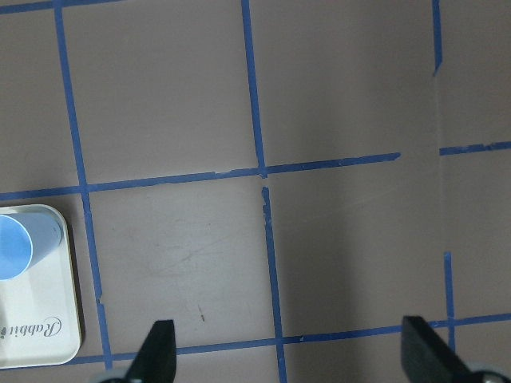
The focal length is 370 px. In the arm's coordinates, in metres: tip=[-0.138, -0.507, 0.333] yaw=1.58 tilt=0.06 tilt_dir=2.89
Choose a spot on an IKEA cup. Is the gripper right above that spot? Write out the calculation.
IKEA cup: at (30, 235)
Spot straight below the gripper: (265, 222)
Error right in the picture ~ -0.268 m
Error up in the picture ~ 0.000 m
Picture right, in the arm's axes = (cos(yaw), sin(yaw)) = (cos(1.58), sin(1.58)) = (-0.009, 1.000)
Picture up, in the arm's axes = (-sin(yaw), cos(yaw)) = (-1.000, -0.009)
Move = error right * picture right + error up * picture up = -0.268 * (-0.009, 1.000) + 0.000 * (-1.000, -0.009) = (0.002, -0.268) m
Goal = tip + move = (-0.138, -0.507) + (0.002, -0.268) = (-0.136, -0.775) m
Length of the move = sqrt(0.002**2 + (-0.268)**2) = 0.268 m
Lined up (within 0.02 m)? 0.268 >= 0.02, so no
